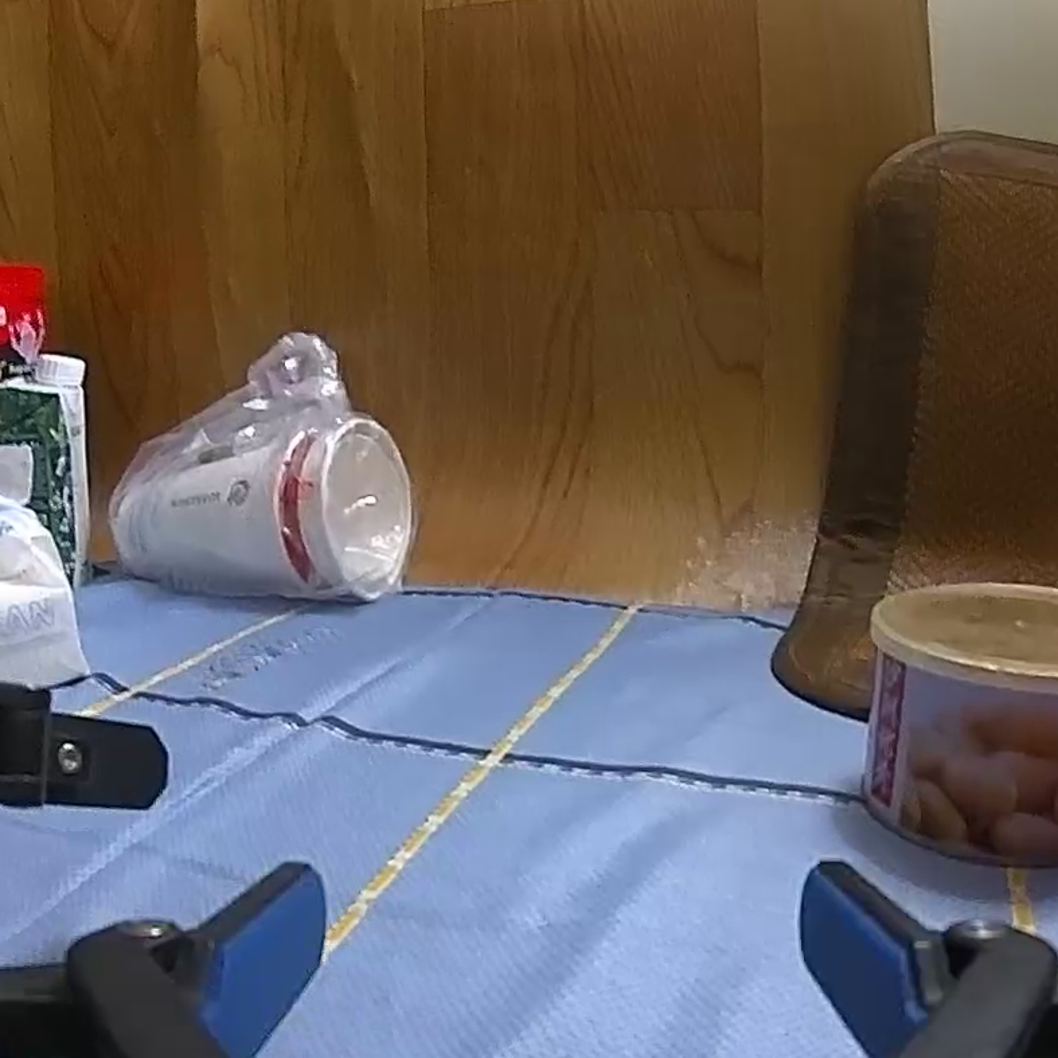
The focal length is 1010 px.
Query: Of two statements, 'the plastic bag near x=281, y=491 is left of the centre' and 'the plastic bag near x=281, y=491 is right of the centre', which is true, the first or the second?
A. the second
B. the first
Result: B
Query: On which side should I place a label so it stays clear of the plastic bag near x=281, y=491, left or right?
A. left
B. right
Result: B
